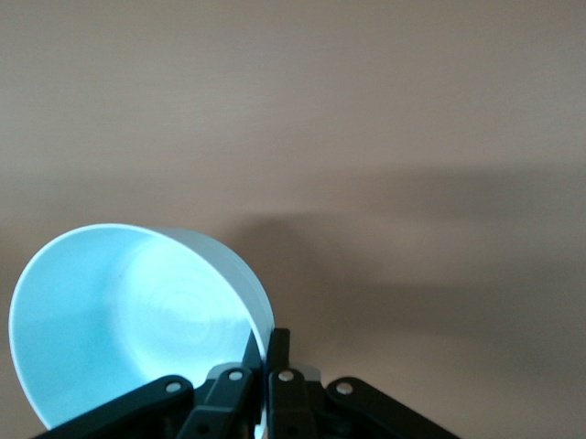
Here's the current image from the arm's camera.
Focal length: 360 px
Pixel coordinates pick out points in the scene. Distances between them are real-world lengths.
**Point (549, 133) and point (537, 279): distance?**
Just about 8.7 cm.

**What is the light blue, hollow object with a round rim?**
Cup

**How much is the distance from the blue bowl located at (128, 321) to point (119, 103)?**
Looks like 14.4 cm.

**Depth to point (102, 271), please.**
Somewhere near 17.1 cm.

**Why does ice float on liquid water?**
Ice floats because it is less dense than liquid water.

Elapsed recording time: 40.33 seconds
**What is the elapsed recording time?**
40.33 seconds

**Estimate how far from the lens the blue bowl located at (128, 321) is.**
That's 18.6 cm.

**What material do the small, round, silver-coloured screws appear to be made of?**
Metal

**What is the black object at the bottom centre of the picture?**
It is a robotic gripper with black jaws.

